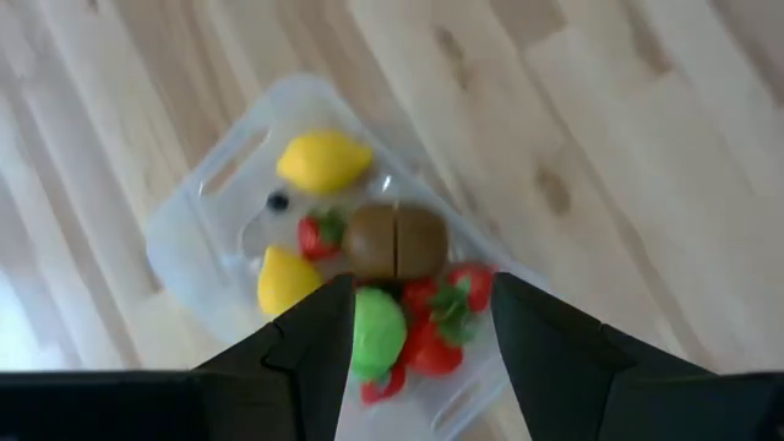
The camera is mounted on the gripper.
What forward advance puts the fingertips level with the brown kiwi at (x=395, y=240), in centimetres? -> 11.9 centimetres
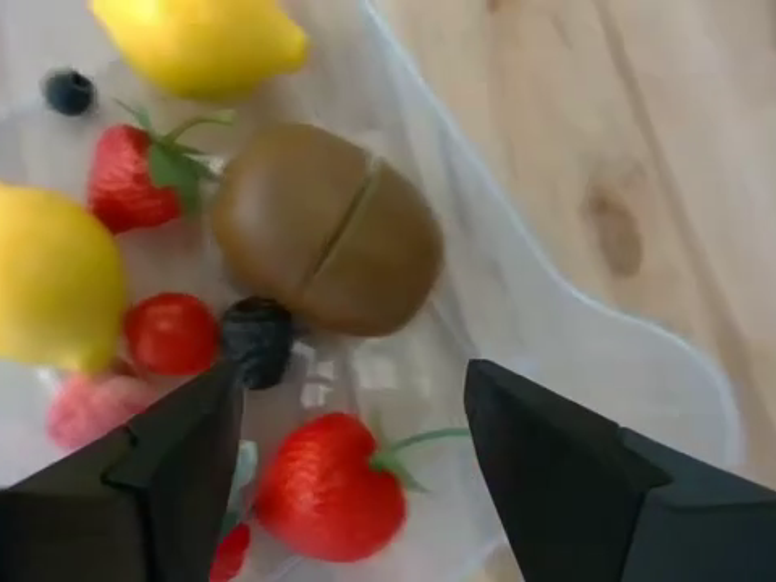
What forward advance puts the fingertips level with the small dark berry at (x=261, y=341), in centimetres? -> 3.7 centimetres
